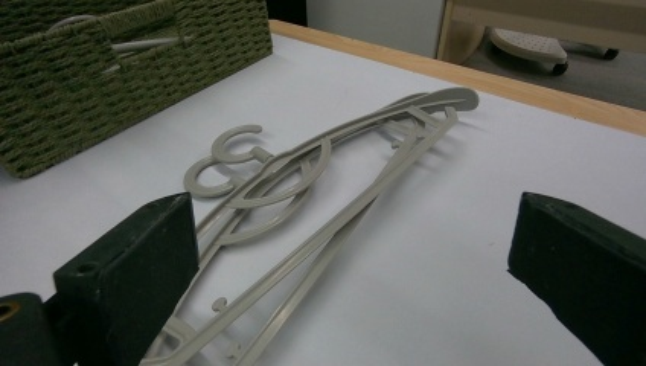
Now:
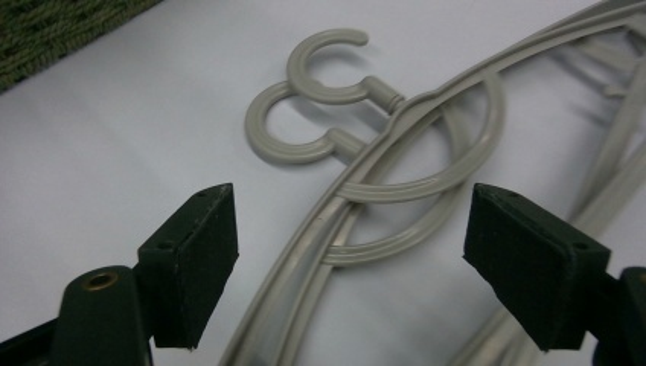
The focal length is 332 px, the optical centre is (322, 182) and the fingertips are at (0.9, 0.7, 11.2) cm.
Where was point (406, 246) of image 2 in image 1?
[269, 227]
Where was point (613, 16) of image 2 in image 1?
[400, 106]
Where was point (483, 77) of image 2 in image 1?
[321, 141]
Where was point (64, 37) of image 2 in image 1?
[81, 141]
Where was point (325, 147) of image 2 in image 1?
[228, 186]
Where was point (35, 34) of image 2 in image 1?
[65, 139]
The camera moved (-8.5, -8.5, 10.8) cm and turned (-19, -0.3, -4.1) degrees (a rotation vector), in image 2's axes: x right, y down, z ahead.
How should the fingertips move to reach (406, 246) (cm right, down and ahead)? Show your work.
Same point in image 1: (269, 227)
Lens distortion: small
Corrected for the turn = (269, 227) rotated by (19, 0.3, 4.1) degrees = (271, 112)
Shift in x = 271 - 406 = -135 px
Pixels from centre = 271 - 322 = -51 px
Depth = (focal length * move right - pixels from centre * move ahead) / shift = (332 * (-8.5) - (-51) * 10.8) / (-135) = (-2822 - (-550.8)) / (-135) = -2271.2 / (-135) = 16.8 cm
Right of the camera = (x - centre x) * depth / focal length = (406 - 322) * 16.8 / 332 = 4.3 cm
Down from the camera = (y - centre y) * depth / focal length = (246 - 182) * 16.8 / 332 = 3.2 cm
Offset = (right, down, depth) - fingertips = (4.3, 3.2, 16.8) - (0.9, 0.7, 11.2) = (3.4, 2.5, 5.6) cm
If I closed now, would that point be between the fingertips? no
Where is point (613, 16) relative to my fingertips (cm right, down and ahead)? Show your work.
Same point in image 1: (400, 106)
Lens distortion: small
Corrected for the turn = (400, 106) rotated by (19, 0.3, 4.1) degrees = (424, -17)
Shift in x = 424 - 613 = -189 px
Pixels from centre = 424 - 322 = 102 px
Depth = (focal length * move right - pixels from centre * move ahead) / shift = (332 * (-8.5) - 102 * 10.8) / (-189) = (-2822 - 1101.6) / (-189) = -3923.6 / (-189) = 20.8 cm
Right of the camera = (x - centre x) * depth / focal length = (613 - 322) * 20.8 / 332 = 18.2 cm
Down from the camera = (y - centre y) * depth / focal length = (16 - 182) * 20.8 / 332 = -10.4 cm
Offset = (right, down, depth) - fingertips = (18.2, -10.4, 20.8) - (0.9, 0.7, 11.2) = (17.3, -11.1, 9.6) cm
If I closed now, would that point be between the fingertips? no
